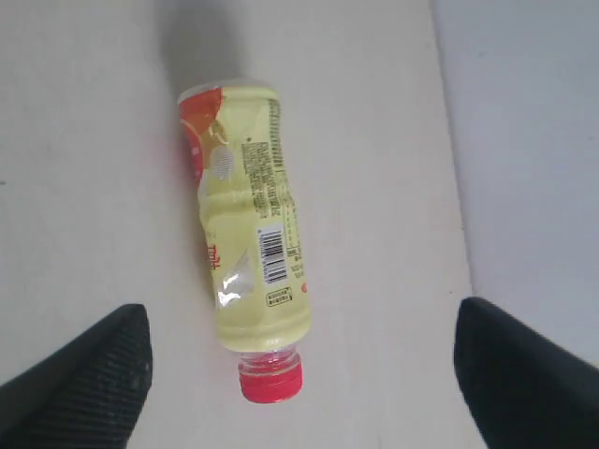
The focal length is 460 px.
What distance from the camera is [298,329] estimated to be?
282 millimetres

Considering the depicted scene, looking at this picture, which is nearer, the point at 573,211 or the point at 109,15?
the point at 109,15

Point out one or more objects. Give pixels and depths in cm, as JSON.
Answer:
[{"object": "bottle", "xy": [248, 235], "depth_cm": 27.1}]

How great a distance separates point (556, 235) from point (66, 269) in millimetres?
358

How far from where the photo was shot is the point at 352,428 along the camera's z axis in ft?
1.24

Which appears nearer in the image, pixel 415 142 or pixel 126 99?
pixel 126 99

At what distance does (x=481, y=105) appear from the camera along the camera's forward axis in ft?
1.37

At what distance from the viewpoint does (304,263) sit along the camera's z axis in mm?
361

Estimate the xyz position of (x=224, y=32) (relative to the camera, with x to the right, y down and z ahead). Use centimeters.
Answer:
(-5.4, -12.6, 33.7)

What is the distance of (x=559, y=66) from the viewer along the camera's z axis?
0.35 metres

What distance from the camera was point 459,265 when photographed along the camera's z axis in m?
0.46

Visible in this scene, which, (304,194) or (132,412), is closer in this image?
(132,412)

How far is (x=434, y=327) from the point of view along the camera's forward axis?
43.3 centimetres

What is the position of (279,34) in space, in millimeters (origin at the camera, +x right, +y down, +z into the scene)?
(-15, -134, 362)

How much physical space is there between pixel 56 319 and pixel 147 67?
0.17m

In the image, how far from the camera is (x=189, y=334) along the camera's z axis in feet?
1.01

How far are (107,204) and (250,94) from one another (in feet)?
0.37

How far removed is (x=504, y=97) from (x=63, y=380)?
0.40m
